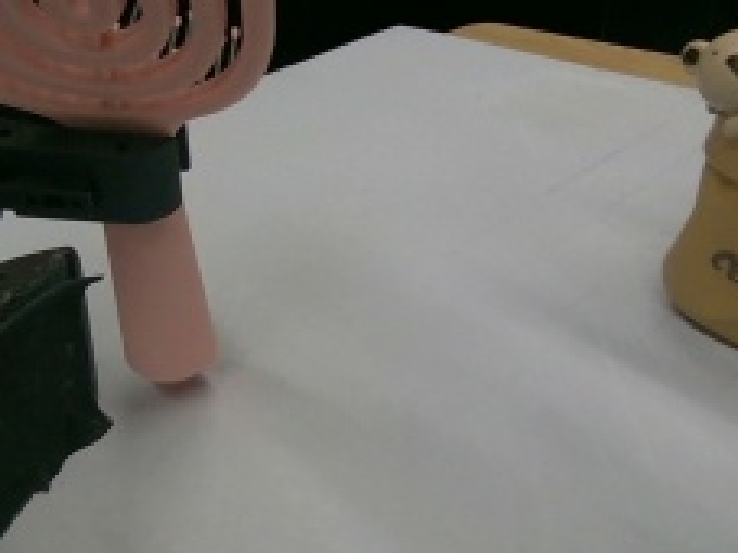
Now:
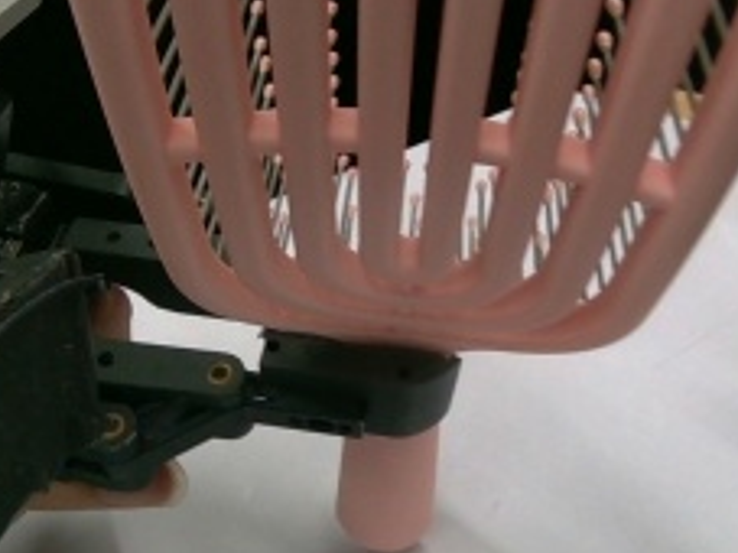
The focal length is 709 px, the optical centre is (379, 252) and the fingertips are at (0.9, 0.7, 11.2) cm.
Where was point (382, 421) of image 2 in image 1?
[112, 199]
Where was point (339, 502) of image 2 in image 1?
[120, 343]
